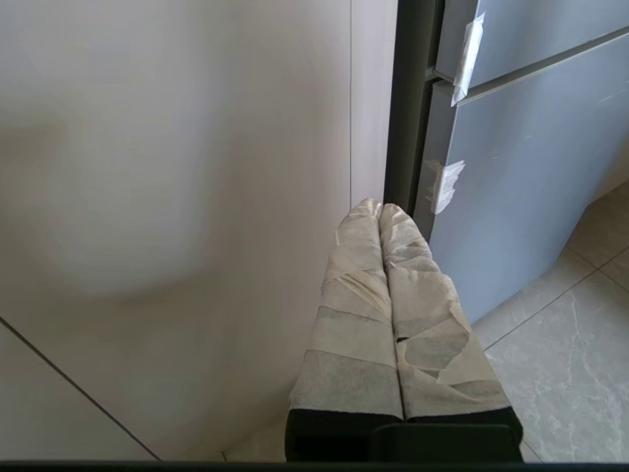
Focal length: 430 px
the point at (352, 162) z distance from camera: 60.9 cm
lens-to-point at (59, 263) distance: 44.8 cm
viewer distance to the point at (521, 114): 61.0 cm
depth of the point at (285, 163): 54.0 cm
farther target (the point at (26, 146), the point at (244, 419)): the point at (244, 419)
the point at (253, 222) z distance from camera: 57.2 cm
